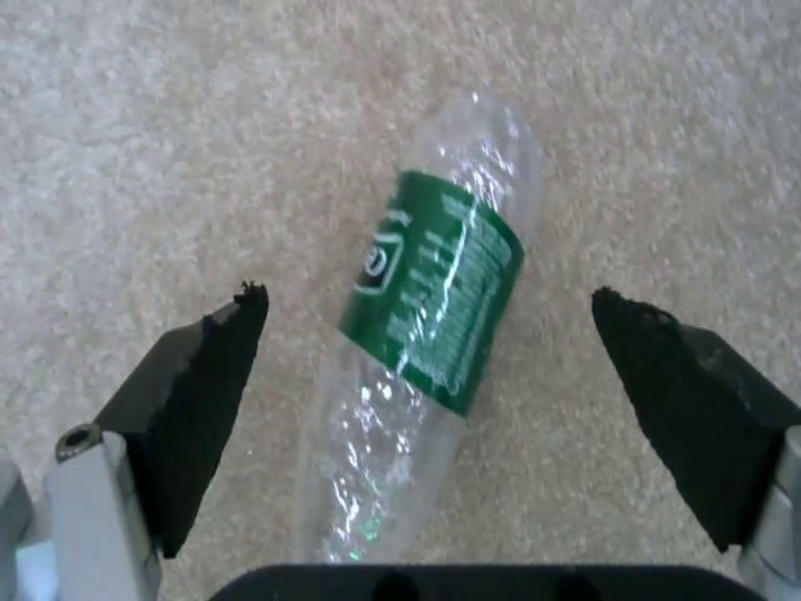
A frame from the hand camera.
[request] Determine the physical width of the green label at (435, 282).
[reply] About 0.053 m, judging by the image.
